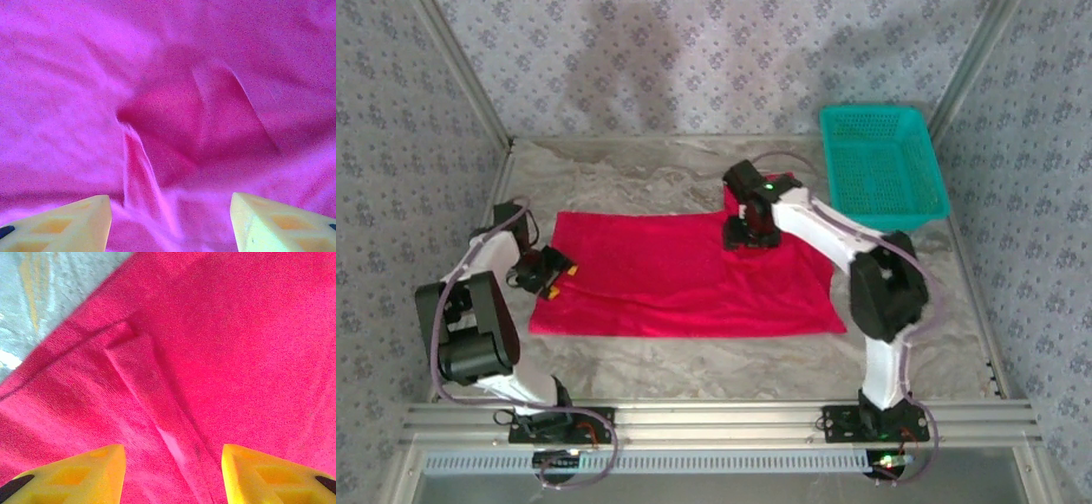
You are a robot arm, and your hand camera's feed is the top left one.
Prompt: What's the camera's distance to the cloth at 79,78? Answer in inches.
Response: 6.7 in

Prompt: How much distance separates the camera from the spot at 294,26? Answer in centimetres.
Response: 14.4 cm

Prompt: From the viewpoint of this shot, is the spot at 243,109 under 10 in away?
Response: yes

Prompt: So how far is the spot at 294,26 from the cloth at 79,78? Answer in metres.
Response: 0.169 m

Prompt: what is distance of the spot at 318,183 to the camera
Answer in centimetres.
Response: 16.4 cm

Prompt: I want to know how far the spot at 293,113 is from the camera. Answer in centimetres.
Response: 15.6 cm

